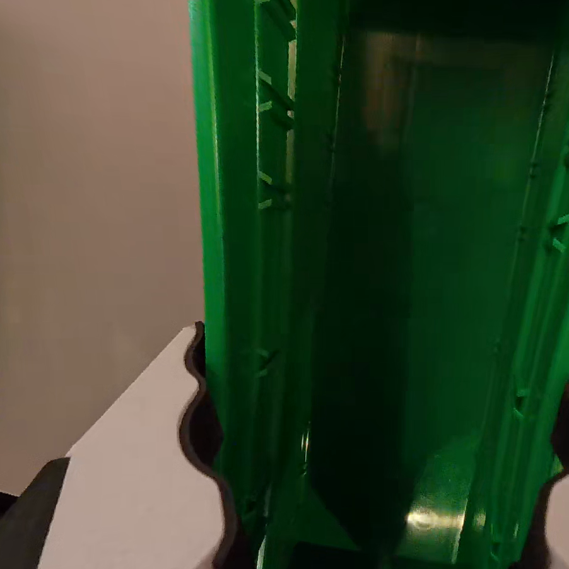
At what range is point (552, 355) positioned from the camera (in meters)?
0.105

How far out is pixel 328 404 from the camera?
201 mm

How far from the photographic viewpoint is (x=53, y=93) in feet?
1.252

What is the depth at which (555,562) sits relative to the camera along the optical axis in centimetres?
5.8

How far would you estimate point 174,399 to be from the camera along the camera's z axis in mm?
102

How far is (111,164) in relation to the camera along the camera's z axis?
1.222 feet

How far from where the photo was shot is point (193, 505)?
3.01 inches

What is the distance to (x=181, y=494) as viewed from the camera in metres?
0.079
